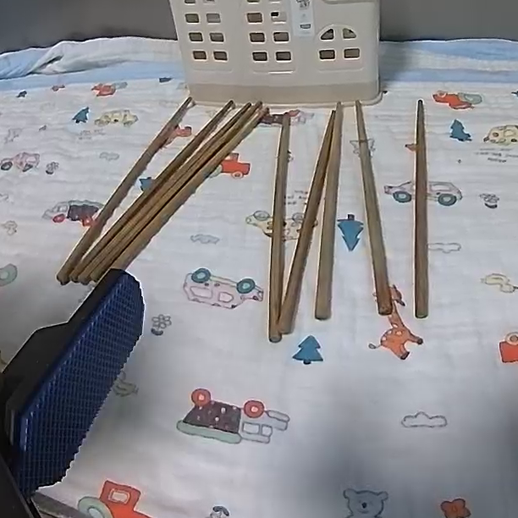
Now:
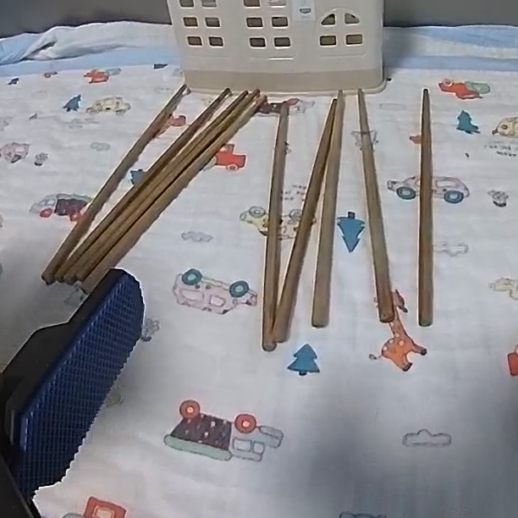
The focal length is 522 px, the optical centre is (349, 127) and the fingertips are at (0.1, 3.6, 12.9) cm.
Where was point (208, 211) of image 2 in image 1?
[214, 215]
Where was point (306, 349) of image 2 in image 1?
[310, 340]
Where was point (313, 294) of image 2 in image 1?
[316, 290]
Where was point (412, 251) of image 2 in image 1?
[408, 250]
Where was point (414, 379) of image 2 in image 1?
[411, 367]
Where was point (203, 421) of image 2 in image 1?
[214, 407]
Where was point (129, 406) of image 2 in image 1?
[143, 395]
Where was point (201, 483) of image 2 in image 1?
[212, 465]
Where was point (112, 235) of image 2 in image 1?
[123, 238]
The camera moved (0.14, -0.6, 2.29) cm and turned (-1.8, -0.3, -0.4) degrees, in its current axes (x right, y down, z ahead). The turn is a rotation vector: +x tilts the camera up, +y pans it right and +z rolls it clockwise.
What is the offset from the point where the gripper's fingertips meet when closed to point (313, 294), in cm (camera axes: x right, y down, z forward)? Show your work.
In image 1: (316, 290)
Lens distortion: small
With the camera's turn undone = (316, 290) rotated by (1.8, 0.3, 0.4) degrees = (318, 272)
Disparity in y = 272 - 294 = -22 px
Pixels from centre = 272 - 127 = 145 px
Depth = (focal length × move down - pixels from centre × move ahead) / disparity = (522 × (-0.6) - 145 × 2.29) / (-22) = (-313.2 - 332.05) / (-22) = -645.25 / (-22) = 29.3 cm
Right of the camera ≈ -2.1 cm
Down from the camera ≈ 9.8 cm
Offset = (right, down, depth) - fingertips = (-2.1, 9.8, 29.3) - (0.1, 3.6, 12.9) = (-2.2, 6.2, 16.4) cm
Is that point where the fingertips would close? no
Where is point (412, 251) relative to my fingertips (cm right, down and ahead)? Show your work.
In image 1: (408, 250)
Lens distortion: small
With the camera's turn undone = (408, 250) rotated by (1.8, 0.3, 0.4) degrees = (410, 233)
Disparity in y = 233 - 251 = -18 px
Pixels from centre = 233 - 127 = 106 px
Depth = (focal length × move down - pixels from centre × move ahead) / disparity = (522 × (-0.6) - 106 × 2.29) / (-18) = (-313.2 - 242.74) / (-18) = -555.94 / (-18) = 30.9 cm
Right of the camera ≈ 3.8 cm
Down from the camera ≈ 7.5 cm
Offset = (right, down, depth) - fingertips = (3.8, 7.5, 30.9) - (0.1, 3.6, 12.9) = (3.7, 3.9, 18.0) cm
Is that point where the fingertips would close? no
